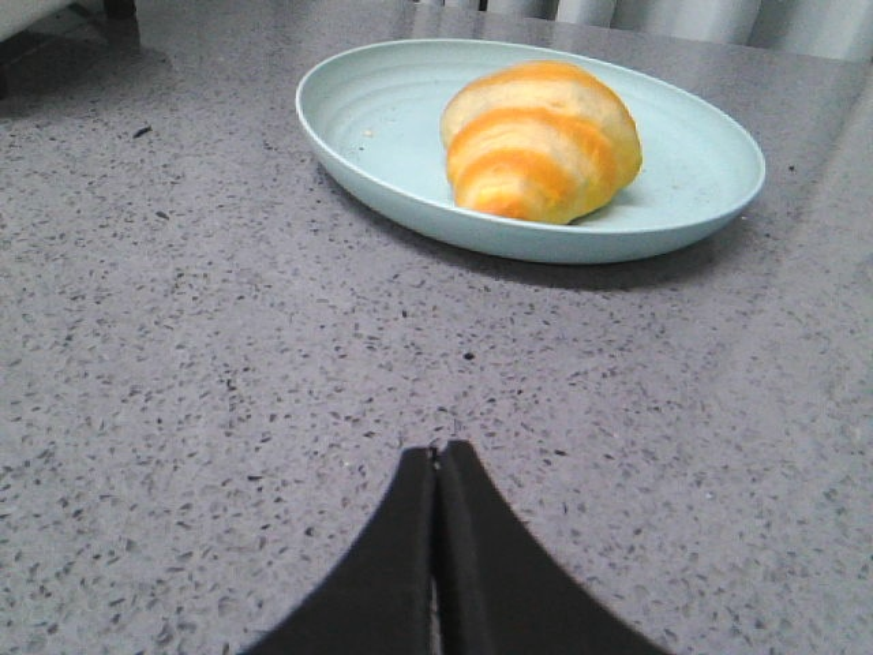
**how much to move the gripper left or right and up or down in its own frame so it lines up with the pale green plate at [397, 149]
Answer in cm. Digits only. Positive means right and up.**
-1.8, 3.3

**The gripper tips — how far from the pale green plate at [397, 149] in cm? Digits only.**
22.4

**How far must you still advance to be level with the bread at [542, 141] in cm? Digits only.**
15.5

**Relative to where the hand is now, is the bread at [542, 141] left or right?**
right

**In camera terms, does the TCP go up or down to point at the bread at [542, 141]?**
up

